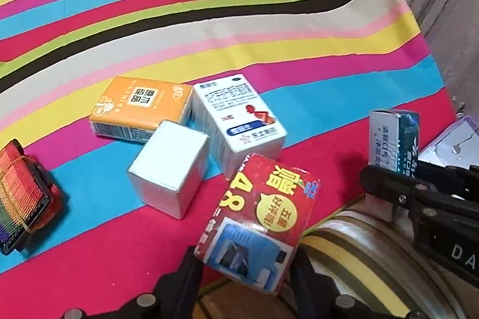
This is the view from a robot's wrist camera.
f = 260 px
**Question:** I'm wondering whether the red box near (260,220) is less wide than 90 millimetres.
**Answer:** yes

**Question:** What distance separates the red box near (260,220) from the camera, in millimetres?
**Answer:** 109 millimetres

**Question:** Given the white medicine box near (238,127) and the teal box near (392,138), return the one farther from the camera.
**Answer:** the white medicine box

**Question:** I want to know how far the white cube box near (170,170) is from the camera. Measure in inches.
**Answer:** 5.4 inches

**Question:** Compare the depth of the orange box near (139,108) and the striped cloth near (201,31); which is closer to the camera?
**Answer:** the orange box

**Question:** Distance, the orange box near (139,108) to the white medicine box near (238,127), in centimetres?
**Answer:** 7.7 centimetres

